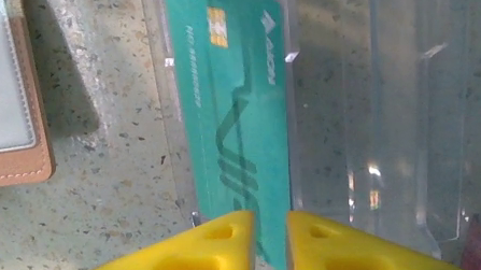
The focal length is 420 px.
Operator: If a vertical line swept across the image from left to right, which would it hit last: the teal credit card seen at (227, 32) or the brown wallet seen at (2, 167)?
Robot: The teal credit card.
Operator: Picture this frame reflected across its vertical center line. On which side of the brown wallet seen at (2, 167), right or left, does the teal credit card seen at (227, 32) land?
Robot: Left.
